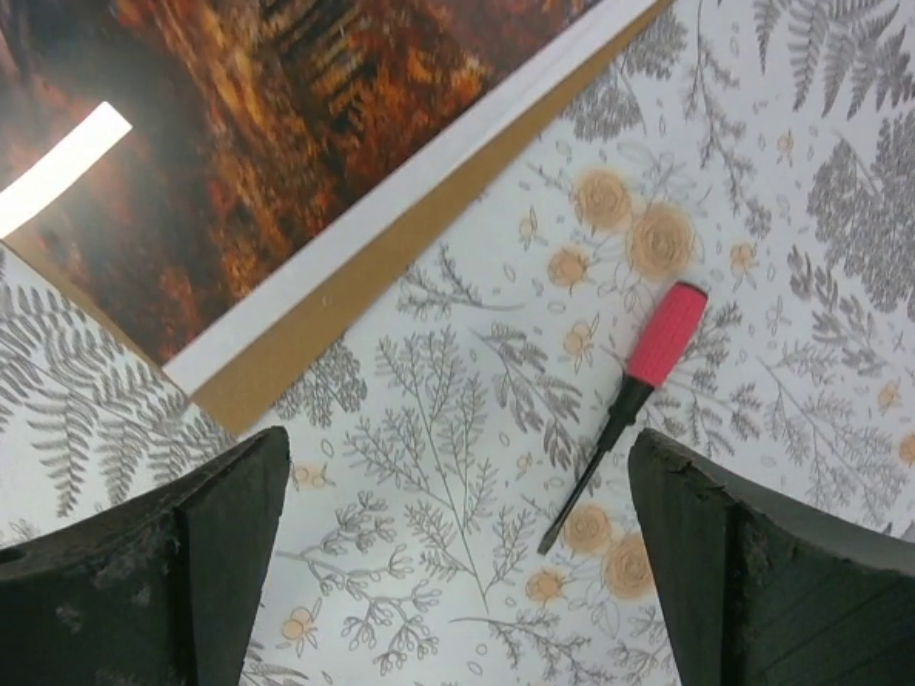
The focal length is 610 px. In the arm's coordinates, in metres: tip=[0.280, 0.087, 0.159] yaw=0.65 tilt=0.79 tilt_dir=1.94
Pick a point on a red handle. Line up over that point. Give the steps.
Red handle: at (667, 333)
Spot straight below the gripper: (376, 371)
Offset right in the image ≈ 0.146 m
Offset up in the image ≈ 0.016 m
Image right, in the arm's axes = (cos(yaw), sin(yaw)) = (cos(0.65), sin(0.65)) = (0.796, 0.605)
Image up, in the arm's axes = (-sin(yaw), cos(yaw)) = (-0.605, 0.796)
Move = offset right × image right + offset up × image up = 0.146 × (0.796, 0.605) + 0.016 × (-0.605, 0.796) = (0.107, 0.101) m
Target = tip + move = (0.280, 0.087) + (0.107, 0.101) = (0.387, 0.188) m
Distance to move = √(0.107² + 0.101²) = 0.147 m
Lined up before moving (within 0.02 m)? 0.147 ≥ 0.02, so no
